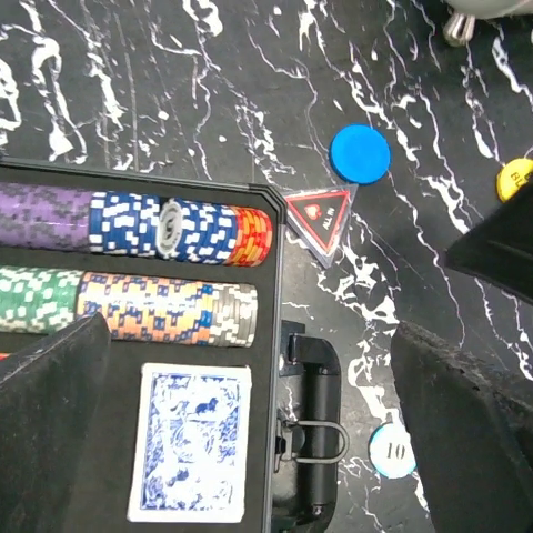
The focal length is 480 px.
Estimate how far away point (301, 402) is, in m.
0.355
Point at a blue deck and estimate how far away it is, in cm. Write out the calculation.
Position in the image: (190, 443)
Opposite edges: (137, 441), (247, 447)
Size in the image = √((247 − 137)² + (447 − 441)²) = 110 px
True size ≈ 6.5 cm
Depth = focal length × true size / size in the image = 480 × 6.5 / 110 = 28.4 cm
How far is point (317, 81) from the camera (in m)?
0.398
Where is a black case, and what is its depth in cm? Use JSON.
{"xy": [272, 332], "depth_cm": 30.7}
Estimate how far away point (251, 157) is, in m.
0.378
